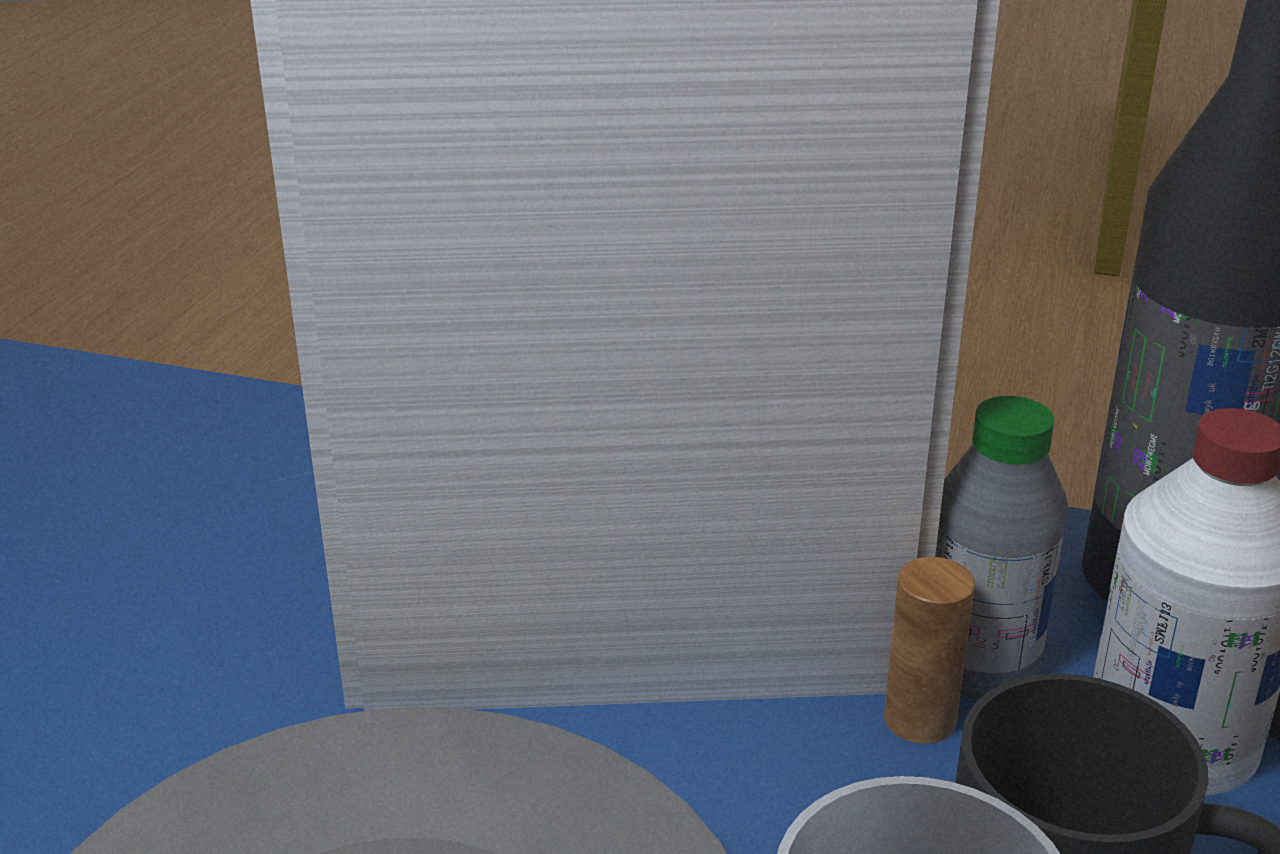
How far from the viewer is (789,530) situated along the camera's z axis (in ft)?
2.036

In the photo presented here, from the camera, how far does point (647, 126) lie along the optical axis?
20.87 inches

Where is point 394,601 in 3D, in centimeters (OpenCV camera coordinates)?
(-9.7, 6.9, 62.9)

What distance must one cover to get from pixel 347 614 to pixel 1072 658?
0.308m

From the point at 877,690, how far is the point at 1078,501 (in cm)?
126.0

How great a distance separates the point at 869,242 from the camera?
55.7cm

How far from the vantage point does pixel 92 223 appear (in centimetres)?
252.6

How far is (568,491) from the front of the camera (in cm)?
60.6

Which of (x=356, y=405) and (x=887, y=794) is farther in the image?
(x=356, y=405)

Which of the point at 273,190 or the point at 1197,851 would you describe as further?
the point at 273,190

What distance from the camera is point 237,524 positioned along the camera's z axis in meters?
0.774

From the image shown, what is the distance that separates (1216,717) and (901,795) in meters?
0.189

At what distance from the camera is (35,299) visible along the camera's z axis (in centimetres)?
230.3

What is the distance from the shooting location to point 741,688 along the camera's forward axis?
662mm

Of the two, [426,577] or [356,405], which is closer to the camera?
[356,405]

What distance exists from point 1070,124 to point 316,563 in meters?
2.398

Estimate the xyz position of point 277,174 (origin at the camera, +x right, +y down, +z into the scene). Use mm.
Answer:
(-122, -85, 536)

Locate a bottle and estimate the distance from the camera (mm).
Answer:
(1005, 538), 620 mm
